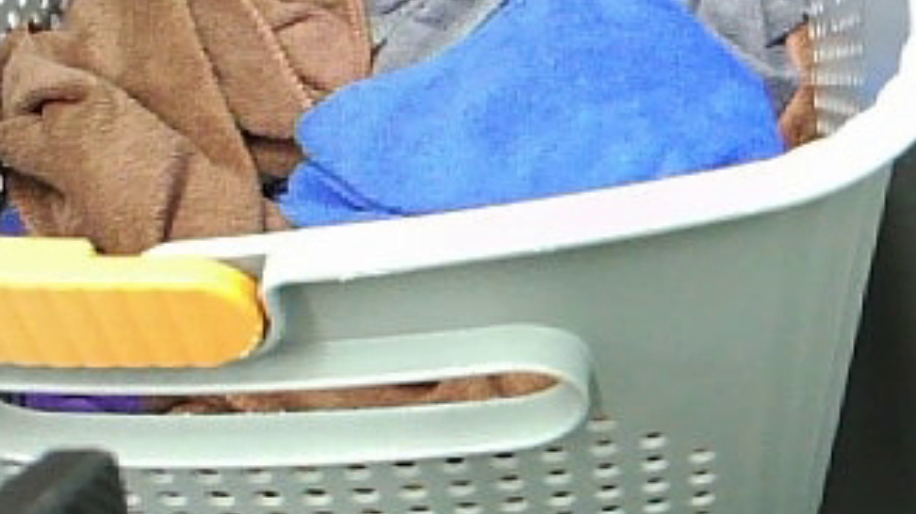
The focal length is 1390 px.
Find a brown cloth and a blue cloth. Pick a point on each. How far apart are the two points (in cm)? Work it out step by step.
Brown cloth: pixel (137, 120), depth: about 40.0 cm
Blue cloth: pixel (589, 86), depth: about 41.2 cm
Gap across the image: about 13.0 cm
Depth gap = 41.2 - 40.0 = 1.2 cm
Distance = sqrt(gap across the image^2 + depth gap^2) = sqrt(13.0^2 + 1.2^2) = 13.1 cm
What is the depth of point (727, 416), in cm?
28.1
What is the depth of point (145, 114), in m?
0.404
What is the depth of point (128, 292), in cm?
21.7
